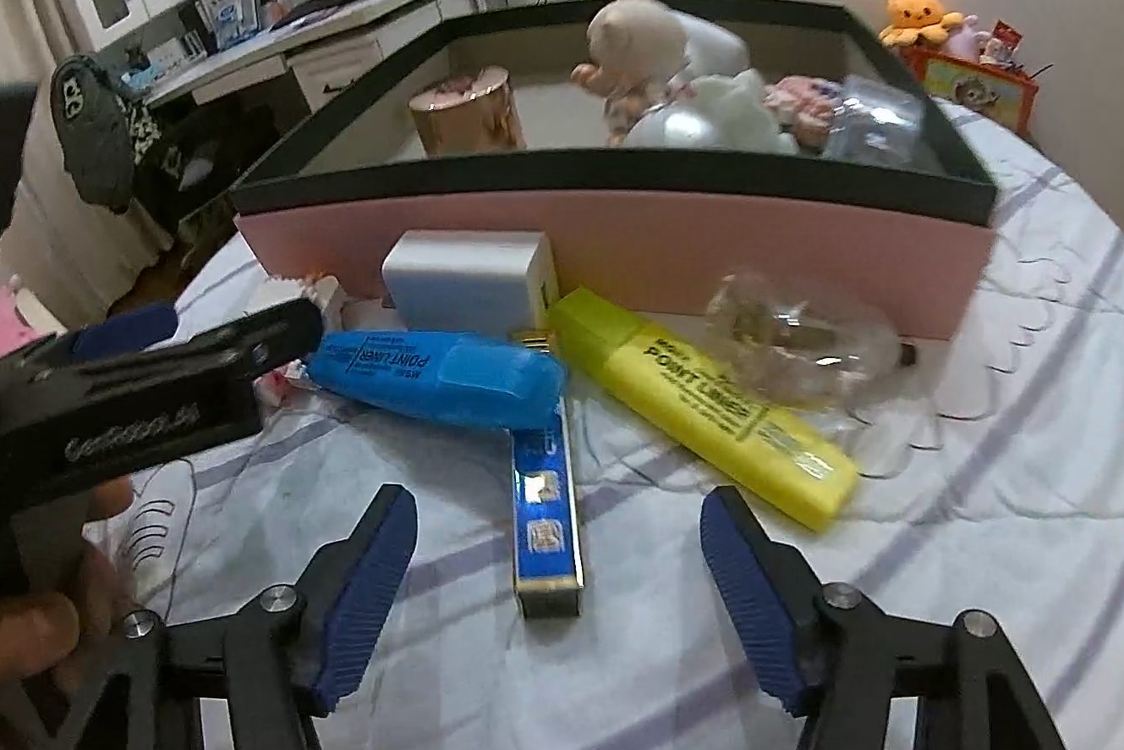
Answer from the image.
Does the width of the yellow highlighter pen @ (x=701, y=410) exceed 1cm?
Yes
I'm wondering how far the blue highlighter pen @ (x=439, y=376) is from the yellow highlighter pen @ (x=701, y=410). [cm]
6.7
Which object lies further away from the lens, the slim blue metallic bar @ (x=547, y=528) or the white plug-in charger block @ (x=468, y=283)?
white plug-in charger block
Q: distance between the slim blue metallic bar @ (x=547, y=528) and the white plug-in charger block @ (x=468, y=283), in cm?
7.4
